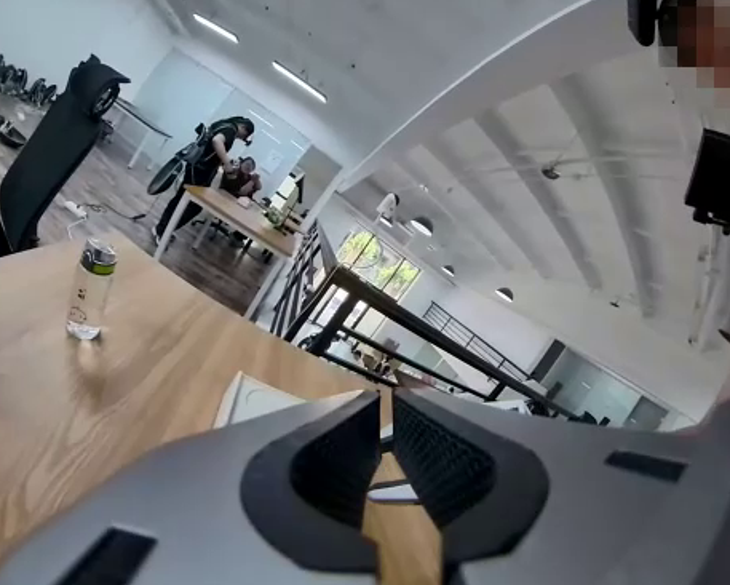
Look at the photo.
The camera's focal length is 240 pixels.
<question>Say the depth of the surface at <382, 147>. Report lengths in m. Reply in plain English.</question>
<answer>From the viewpoint of this photo, the surface at <382, 147> is 2.4 m away.</answer>
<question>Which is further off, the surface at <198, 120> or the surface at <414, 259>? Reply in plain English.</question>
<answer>Between the surface at <198, 120> and the surface at <414, 259>, the one lying at greater depth is the surface at <414, 259>.</answer>
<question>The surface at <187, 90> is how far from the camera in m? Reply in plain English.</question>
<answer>Seen from the camera, the surface at <187, 90> lies at a depth of 3.4 m.</answer>
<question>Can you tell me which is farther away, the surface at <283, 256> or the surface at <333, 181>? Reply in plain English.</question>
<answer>In this photo, of the surface at <283, 256> and the surface at <333, 181>, the more distant one is the surface at <333, 181>.</answer>
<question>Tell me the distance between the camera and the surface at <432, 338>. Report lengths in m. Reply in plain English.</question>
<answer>The surface at <432, 338> is at a depth of 1.3 m.</answer>
